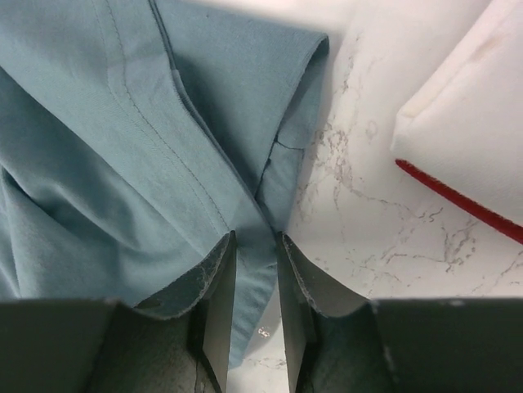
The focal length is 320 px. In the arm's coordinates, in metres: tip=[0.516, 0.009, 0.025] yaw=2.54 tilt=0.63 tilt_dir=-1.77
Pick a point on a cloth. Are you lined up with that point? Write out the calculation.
Cloth: at (157, 120)
Going straight down, the gripper lands at: (255, 241)
Gap right in the picture ~ -0.036 m
Gap up in the picture ~ 0.056 m
Picture right, in the arm's axes = (cos(yaw), sin(yaw)) = (cos(2.54), sin(2.54)) = (-0.824, 0.566)
Picture up, in the arm's axes = (-sin(yaw), cos(yaw)) = (-0.566, -0.824)
Move = gap right * picture right + gap up * picture up = -0.036 * (-0.824, 0.566) + 0.056 * (-0.566, -0.824) = (-0.002, -0.067) m
Target = tip + move = (0.516, 0.009) + (-0.002, -0.067) = (0.514, -0.058) m
Length of the move = sqrt((-0.002)**2 + (-0.067)**2) = 0.067 m
Lined up (within 0.02 m)? 0.067 >= 0.02, so no
